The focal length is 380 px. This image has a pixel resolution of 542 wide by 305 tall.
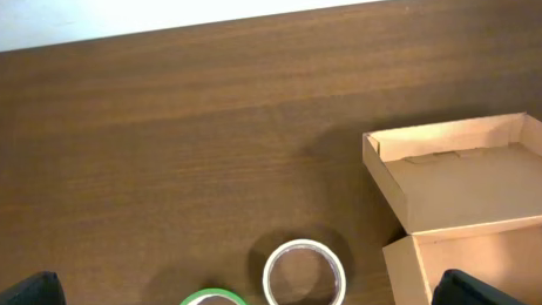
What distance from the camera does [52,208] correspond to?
47.7cm

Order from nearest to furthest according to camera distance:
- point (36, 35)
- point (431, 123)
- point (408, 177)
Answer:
point (408, 177) → point (431, 123) → point (36, 35)

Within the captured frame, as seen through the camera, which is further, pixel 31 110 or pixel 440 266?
pixel 31 110

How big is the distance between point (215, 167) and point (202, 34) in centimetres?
21.1

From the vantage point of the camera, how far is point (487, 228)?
0.383 m

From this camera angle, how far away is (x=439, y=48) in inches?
21.61

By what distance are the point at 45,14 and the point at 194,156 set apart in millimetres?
289

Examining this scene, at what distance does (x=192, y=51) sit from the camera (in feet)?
1.827

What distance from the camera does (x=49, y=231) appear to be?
466mm

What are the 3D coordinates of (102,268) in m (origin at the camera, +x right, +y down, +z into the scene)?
(-0.204, 0.140, 0.450)

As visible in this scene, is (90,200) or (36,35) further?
(36,35)

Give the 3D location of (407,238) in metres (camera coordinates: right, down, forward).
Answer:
(0.131, 0.083, 0.369)

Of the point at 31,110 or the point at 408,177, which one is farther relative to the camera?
the point at 31,110

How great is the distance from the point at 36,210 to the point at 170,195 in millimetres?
176

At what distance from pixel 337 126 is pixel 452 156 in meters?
0.144

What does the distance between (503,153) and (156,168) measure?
1.407 feet

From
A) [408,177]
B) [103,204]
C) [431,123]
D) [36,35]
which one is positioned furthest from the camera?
[36,35]

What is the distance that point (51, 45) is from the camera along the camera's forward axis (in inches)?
22.32

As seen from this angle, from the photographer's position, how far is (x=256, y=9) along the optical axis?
1.853 ft

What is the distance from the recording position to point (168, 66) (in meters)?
0.548

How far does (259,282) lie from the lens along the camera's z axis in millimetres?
441

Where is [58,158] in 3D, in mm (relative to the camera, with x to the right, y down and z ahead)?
(-288, 9, 501)

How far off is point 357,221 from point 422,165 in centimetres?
10.2
